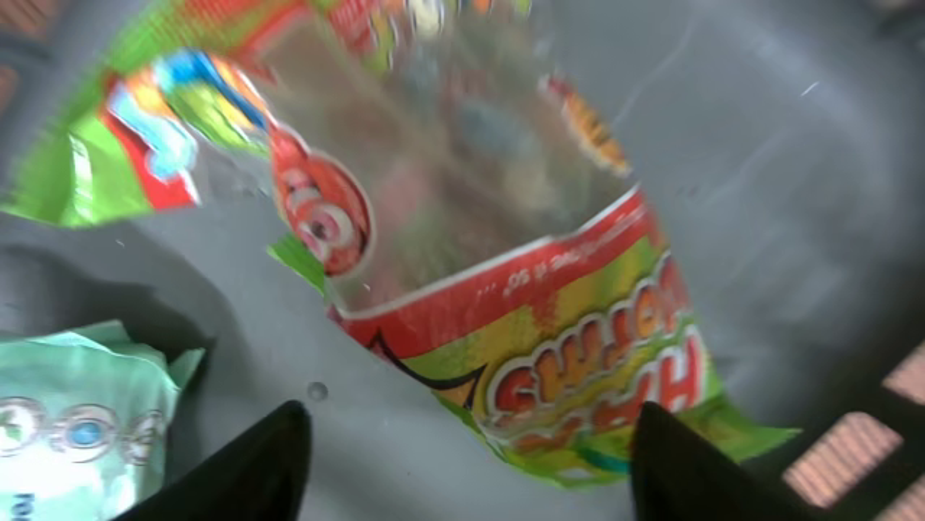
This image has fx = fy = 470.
Question: How far from the tips of my gripper is the mint-green packet at (65,421)?
Options: 11 cm | 3 cm | 6 cm
Answer: 11 cm

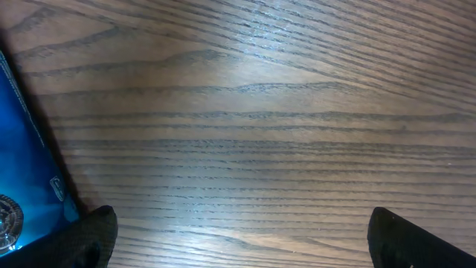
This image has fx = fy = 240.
Question: How far from the tips of my gripper is the blue packet at (21,149)?
Options: 8 cm | 16 cm | 11 cm | 6 cm
Answer: 11 cm

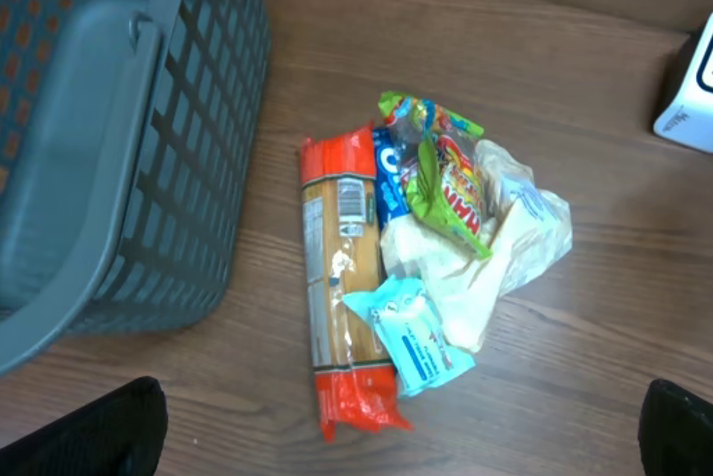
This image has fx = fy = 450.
Question: How far from the tips of my gripper is the light blue packet?
Options: 14 cm | 46 cm | 21 cm | 31 cm
Answer: 31 cm

